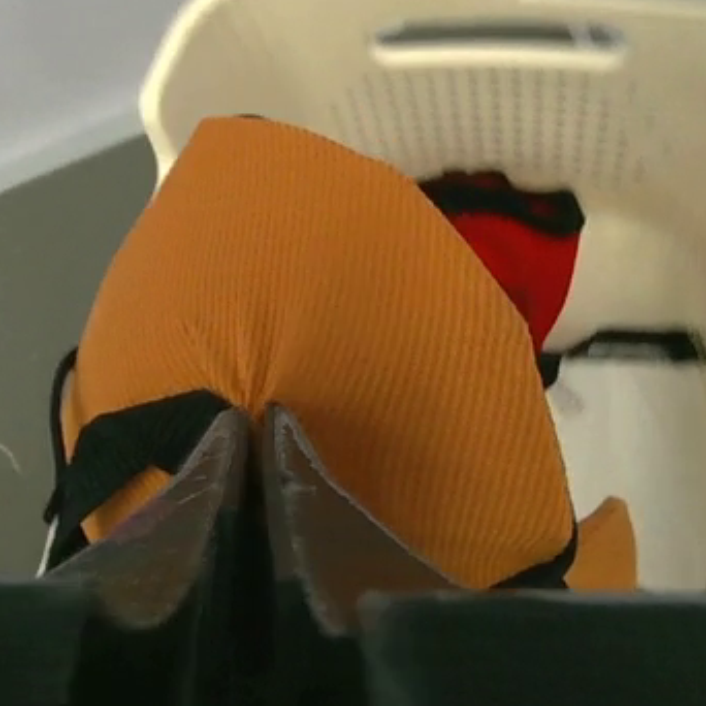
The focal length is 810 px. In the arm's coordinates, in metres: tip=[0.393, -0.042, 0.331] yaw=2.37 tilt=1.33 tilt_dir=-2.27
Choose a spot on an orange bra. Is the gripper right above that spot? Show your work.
Orange bra: pixel (321, 329)
Spot straight below the gripper: (440, 604)
Gap right in the picture ≈ 0.012 m (as if seen from straight overhead; perspective puts the point's pixel left of the landing spot)
Gap up in the picture ≈ 0.019 m
Picture right, in the arm's axes = (cos(yaw), sin(yaw)) = (cos(2.37), sin(2.37)) = (-0.717, 0.697)
Picture up, in the arm's axes = (-sin(yaw), cos(yaw)) = (-0.697, -0.717)
Move = gap right · picture right + gap up · picture up = 0.012 · (-0.717, 0.697) + 0.019 · (-0.697, -0.717) = (-0.022, -0.005) m
Goal = tip + move = (0.393, -0.042) + (-0.022, -0.005) = (0.371, -0.047) m
Distance to move = √((-0.022)² + (-0.005)²) = 0.023 m
Lined up (within 0.02 m)? 0.023 ≥ 0.02, so no
